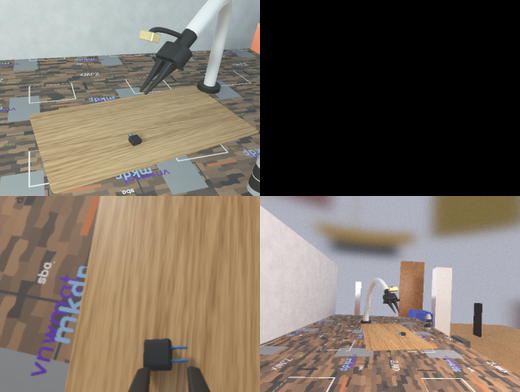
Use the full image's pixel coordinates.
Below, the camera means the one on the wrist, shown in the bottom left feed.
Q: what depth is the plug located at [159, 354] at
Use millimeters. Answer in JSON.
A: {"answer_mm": 255}
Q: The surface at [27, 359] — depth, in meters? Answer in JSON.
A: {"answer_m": 0.318}
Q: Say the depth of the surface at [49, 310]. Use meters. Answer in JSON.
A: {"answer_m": 0.334}
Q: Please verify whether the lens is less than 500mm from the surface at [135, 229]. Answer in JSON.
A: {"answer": true}
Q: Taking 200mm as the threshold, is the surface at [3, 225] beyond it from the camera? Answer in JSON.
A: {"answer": true}
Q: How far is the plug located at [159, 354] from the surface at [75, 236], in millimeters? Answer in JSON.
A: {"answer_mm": 189}
